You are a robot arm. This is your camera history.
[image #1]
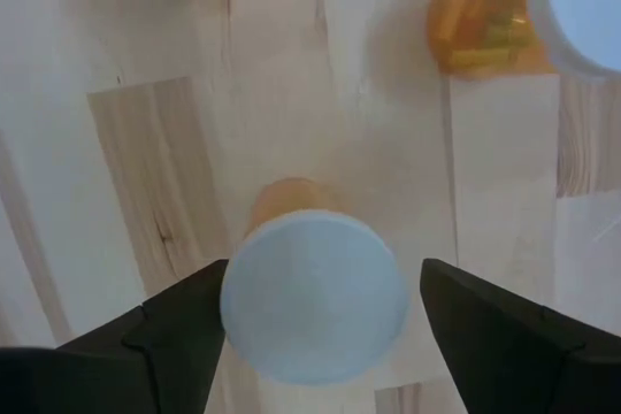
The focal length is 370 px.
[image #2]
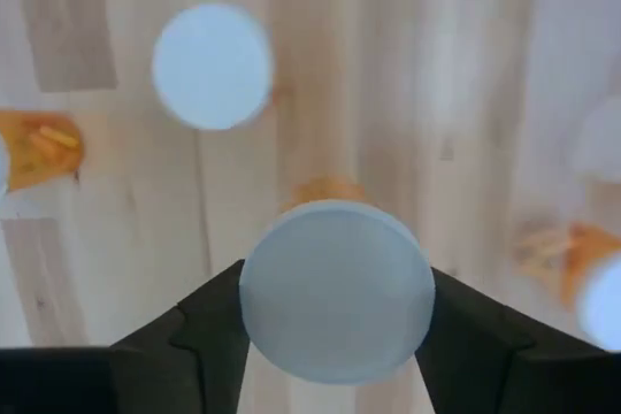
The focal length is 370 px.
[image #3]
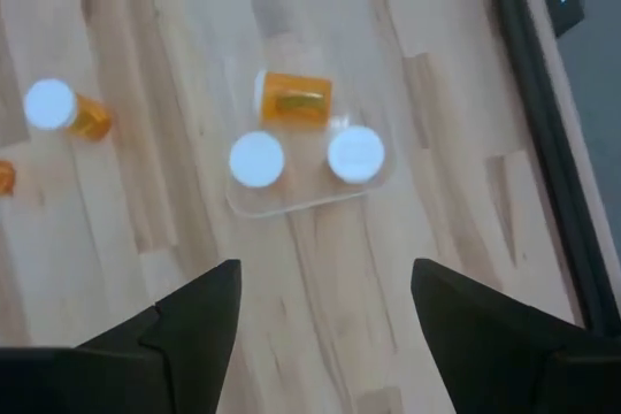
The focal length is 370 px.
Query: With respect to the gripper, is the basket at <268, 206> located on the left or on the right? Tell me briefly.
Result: The basket at <268, 206>? left.
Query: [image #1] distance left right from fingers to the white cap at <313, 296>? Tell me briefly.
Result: For the white cap at <313, 296>: 0.6 cm to the left.
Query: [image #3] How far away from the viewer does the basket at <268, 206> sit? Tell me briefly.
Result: It's about 37.1 cm away.
